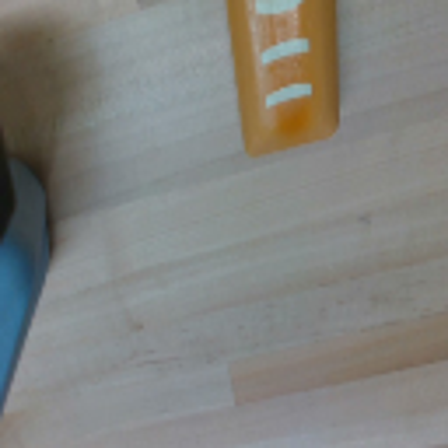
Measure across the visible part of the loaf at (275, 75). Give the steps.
Real size ≈ 4.5 cm
Opposite edges: (237, 79), (338, 70)
Size in pixels = √((338 - 237)² + (79 - 70)²) = 101 px
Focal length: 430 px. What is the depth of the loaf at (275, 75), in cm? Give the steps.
Depth = focal length × real size / size in pixels = 430 × 4.5 / 101 = 19.2 cm
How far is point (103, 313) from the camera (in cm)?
27.9
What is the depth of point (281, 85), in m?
0.190
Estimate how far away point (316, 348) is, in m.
0.296
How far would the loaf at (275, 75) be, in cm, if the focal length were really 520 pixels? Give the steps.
Depth = focal length × real size / size in pixels = 520 × 4.5 / 101 = 23.2 cm
